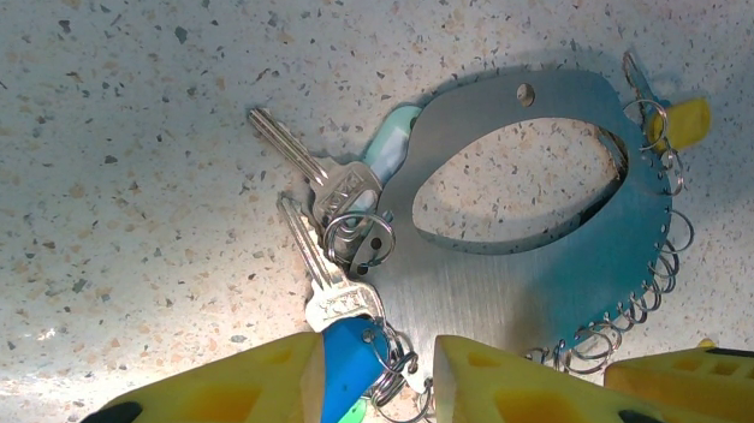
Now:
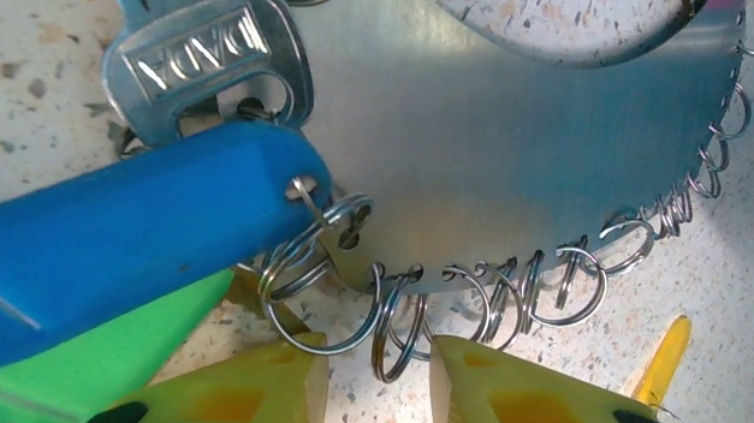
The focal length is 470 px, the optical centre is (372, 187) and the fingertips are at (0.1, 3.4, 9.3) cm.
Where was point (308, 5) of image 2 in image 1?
[378, 264]
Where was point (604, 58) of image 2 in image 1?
[560, 211]
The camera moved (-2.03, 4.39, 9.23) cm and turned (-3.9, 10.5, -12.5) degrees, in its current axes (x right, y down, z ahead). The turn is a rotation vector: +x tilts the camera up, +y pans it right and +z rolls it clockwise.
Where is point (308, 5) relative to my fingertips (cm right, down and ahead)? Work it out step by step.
Match in image 1: (378, 264)
Lens distortion: small
With the camera's turn undone = (378, 264) rotated by (3.9, -10.5, 12.5) degrees = (278, 223)
Disparity in y = 223 − 5 = 218 px
Pixels from centre = 223 − 187 = 36 px
Depth = (focal length × move down − pixels from centre × move ahead) ÷ disparity = (470 × 4.39 − 36 × 9.23) ÷ 218 = (2063.3 − 332.28) ÷ 218 = 1731.02 ÷ 218 = 7.9 cm
Right of the camera = (x − centre x) × depth ÷ focal length = (308 − 372) × 7.9 ÷ 470 = -1.1 cm
Down from the camera = (y − centre y) × depth ÷ focal length = (5 − 187) × 7.9 ÷ 470 = -3.1 cm
Offset = (right, down, depth) − fingertips = (-1.1, -3.1, 7.9) − (0.1, 3.4, 9.3) = (-1.2, -6.5, -1.4) cm
If I closed now, would that point be between the fingertips? no
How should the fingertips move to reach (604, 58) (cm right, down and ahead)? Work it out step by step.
Match in image 1: (560, 211)
Lens distortion: small
With the camera's turn undone = (560, 211) rotated by (3.9, -10.5, 12.5) degrees = (460, 208)
Disparity in y = 208 − 58 = 150 px
Pixels from centre = 208 − 187 = 21 px
Depth = (focal length × move down − pixels from centre × move ahead) ÷ disparity = (470 × 4.39 − 21 × 9.23) ÷ 150 = (2063.3 − 193.83) ÷ 150 = 1869.47 ÷ 150 = 12.5 cm
Right of the camera = (x − centre x) × depth ÷ focal length = (604 − 372) × 12.5 ÷ 470 = 6.2 cm
Down from the camera = (y − centre y) × depth ÷ focal length = (58 − 187) × 12.5 ÷ 470 = -3.4 cm
Offset = (right, down, depth) − fingertips = (6.2, -3.4, 12.5) − (0.1, 3.4, 9.3) = (6.1, -6.8, 3.2) cm
If I closed now, would that point be between the fingertips? no
